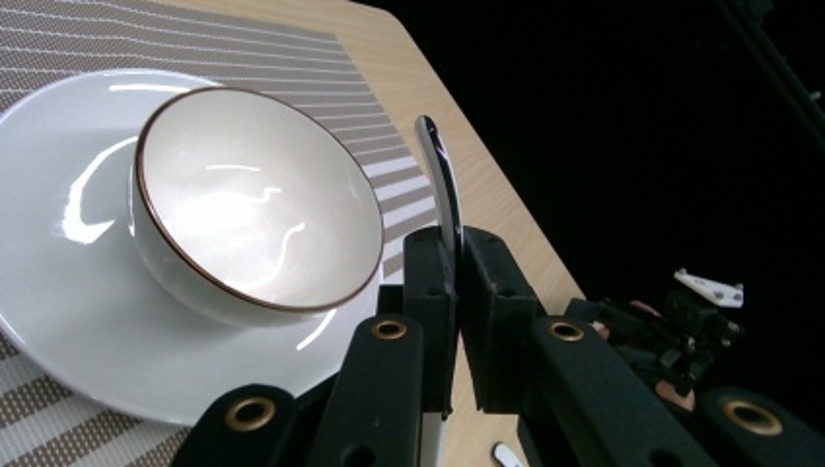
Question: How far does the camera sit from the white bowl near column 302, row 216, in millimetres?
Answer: 232 millimetres

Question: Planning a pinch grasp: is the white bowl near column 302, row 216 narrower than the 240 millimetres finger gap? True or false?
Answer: true

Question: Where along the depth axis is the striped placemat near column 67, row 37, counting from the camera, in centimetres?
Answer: 23.1 centimetres

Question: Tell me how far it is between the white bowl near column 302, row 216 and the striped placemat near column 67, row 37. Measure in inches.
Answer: 6.4 inches

